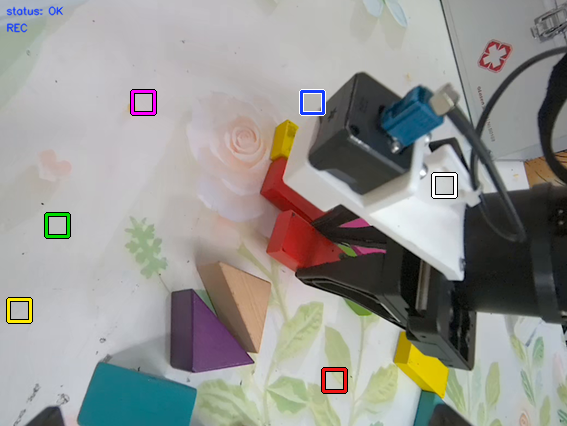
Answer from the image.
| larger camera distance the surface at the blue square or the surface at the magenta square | surface at the blue square |
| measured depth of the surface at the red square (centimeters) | 29.1 |
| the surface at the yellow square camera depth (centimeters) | 16.9 |
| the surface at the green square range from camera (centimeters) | 18.8 |
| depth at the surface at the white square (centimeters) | 18.8 |
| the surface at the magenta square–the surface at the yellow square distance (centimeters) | 13.6 |
